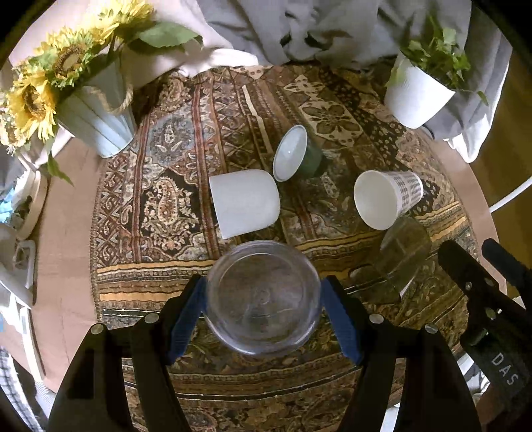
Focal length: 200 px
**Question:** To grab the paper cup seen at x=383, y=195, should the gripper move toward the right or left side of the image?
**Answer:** Right

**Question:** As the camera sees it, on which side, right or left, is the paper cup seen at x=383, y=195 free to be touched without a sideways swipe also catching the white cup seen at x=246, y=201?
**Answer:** Right

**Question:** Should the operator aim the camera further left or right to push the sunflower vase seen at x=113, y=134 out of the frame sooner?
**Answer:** Right

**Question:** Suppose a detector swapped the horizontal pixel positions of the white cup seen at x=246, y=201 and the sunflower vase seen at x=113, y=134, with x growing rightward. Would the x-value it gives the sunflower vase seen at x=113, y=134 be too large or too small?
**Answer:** Too large

